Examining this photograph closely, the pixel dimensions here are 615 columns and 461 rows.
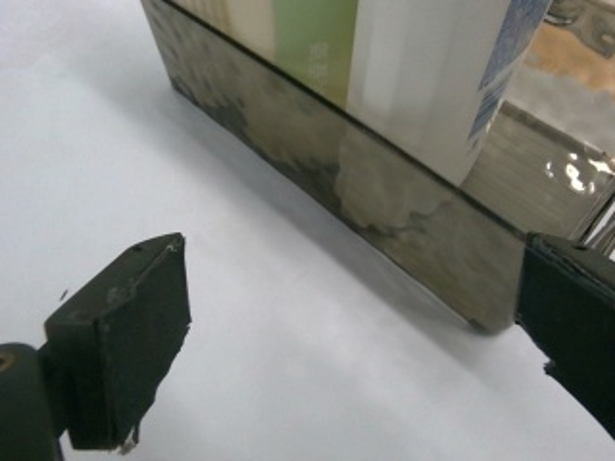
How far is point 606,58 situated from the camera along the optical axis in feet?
0.719

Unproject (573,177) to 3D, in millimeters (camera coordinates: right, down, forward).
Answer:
(157, -31, 242)

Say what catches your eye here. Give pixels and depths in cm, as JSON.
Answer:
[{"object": "bin wall", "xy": [410, 218], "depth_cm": 17.5}, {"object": "white bottle", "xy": [433, 66], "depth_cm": 14.0}]

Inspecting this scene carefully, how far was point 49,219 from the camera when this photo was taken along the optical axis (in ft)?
0.764

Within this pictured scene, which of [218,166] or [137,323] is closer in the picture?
[137,323]

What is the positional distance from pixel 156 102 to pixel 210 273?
0.442 ft

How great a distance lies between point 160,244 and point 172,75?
0.219m

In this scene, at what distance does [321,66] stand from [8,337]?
19.3 cm

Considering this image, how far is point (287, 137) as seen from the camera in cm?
20.9

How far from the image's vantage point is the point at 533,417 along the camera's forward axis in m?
0.178

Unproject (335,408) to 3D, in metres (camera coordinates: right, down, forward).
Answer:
(0.012, 0.077, 0.181)

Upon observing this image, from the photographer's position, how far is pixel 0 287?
0.699ft

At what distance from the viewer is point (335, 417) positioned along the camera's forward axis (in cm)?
17.9

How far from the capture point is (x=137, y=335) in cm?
7.4

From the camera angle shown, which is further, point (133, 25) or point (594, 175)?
point (133, 25)

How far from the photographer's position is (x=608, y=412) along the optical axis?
2.74 inches

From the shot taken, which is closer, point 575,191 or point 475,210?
point 475,210

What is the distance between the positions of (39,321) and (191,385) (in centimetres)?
8.3
